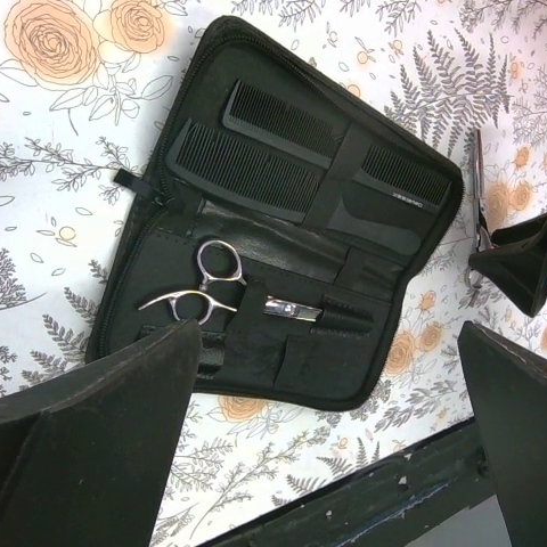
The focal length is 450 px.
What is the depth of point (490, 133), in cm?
40.1
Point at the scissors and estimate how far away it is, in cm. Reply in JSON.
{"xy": [276, 307], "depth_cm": 30.4}
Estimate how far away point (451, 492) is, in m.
0.51
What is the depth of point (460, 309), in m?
0.44
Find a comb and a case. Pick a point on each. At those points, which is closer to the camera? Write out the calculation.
Comb: pixel (230, 170), depth ≈ 25.7 cm
Case: pixel (334, 205), depth ≈ 30.2 cm
Depths: 25.7 < 30.2
Answer: comb
